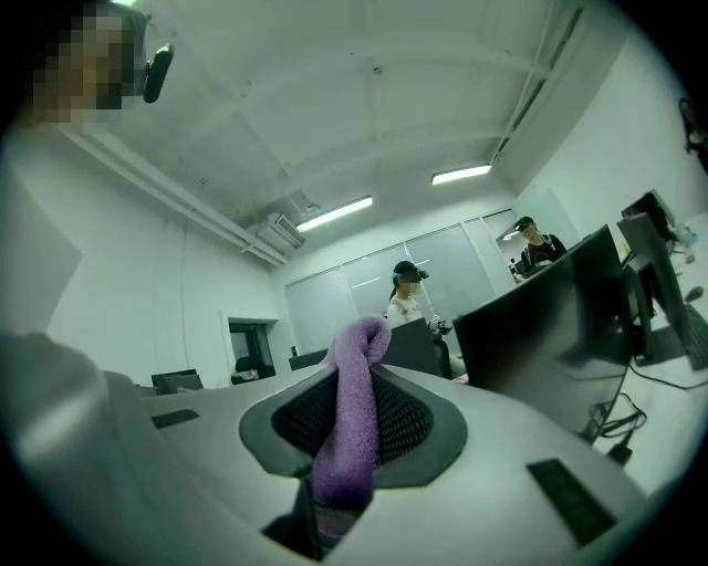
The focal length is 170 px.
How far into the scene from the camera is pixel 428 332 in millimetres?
572

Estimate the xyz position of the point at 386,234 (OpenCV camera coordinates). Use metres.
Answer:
(0.603, -0.874, 2.975)

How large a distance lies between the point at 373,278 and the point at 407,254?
0.732 meters

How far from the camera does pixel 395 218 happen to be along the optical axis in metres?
3.007

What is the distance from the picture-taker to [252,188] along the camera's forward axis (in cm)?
217.7

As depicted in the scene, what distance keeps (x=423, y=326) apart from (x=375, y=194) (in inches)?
128.71

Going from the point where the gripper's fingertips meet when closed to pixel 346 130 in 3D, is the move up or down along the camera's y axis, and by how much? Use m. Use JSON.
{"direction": "up", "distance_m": 2.171}

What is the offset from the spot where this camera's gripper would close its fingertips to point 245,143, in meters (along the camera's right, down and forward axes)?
(-1.354, -1.800, 1.399)

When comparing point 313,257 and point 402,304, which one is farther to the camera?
point 313,257

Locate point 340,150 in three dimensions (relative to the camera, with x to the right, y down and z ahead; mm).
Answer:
(-206, -1999, 2149)

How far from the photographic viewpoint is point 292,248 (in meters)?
3.246

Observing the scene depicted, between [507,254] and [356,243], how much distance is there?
2.896 metres

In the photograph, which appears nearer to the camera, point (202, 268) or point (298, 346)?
point (202, 268)

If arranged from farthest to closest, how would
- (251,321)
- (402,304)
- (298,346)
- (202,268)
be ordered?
(298,346), (251,321), (202,268), (402,304)

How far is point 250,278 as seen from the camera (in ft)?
8.535

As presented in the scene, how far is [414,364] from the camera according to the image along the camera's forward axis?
0.552m

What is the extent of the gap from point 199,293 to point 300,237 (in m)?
2.024

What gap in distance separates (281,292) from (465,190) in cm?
429.7

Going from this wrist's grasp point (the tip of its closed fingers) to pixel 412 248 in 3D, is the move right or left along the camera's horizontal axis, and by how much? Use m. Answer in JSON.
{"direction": "right", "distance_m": 1.038}

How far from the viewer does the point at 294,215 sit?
3.093 m

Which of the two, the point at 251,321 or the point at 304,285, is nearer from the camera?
the point at 251,321

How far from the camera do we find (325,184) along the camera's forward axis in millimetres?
2675

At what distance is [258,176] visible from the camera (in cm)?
203.8

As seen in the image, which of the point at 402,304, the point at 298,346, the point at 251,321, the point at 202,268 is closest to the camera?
the point at 402,304

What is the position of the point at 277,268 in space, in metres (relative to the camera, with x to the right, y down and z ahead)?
(-1.577, -0.295, 3.255)

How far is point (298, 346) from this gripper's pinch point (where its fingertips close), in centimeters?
314.8

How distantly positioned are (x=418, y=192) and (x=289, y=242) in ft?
9.031
